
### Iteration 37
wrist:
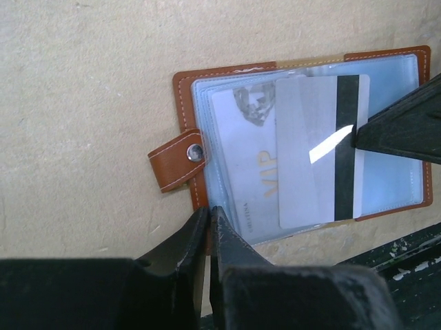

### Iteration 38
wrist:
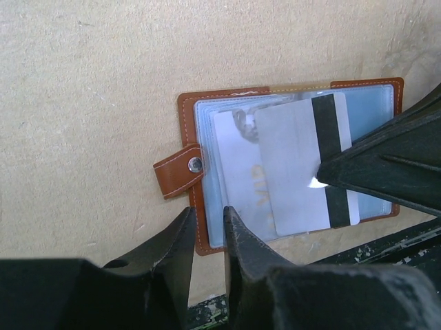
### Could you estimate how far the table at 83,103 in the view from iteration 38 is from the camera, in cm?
14.8


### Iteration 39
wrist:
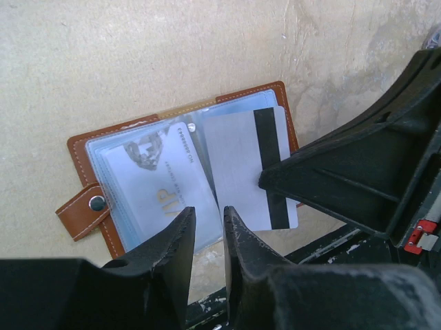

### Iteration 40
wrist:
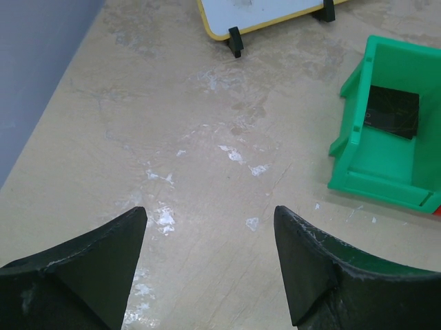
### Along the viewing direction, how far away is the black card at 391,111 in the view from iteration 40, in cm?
36.0

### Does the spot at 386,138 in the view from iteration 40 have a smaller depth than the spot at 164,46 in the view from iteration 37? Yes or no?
No

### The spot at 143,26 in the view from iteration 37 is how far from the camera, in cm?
13.5

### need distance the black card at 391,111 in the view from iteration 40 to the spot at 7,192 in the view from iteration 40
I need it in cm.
53.3

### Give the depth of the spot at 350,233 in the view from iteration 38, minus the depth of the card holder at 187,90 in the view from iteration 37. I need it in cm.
6.3

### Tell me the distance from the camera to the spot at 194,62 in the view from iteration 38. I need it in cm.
15.9

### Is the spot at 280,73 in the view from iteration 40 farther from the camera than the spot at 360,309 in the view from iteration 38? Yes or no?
Yes

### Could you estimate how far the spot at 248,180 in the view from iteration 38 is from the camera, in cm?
16.8

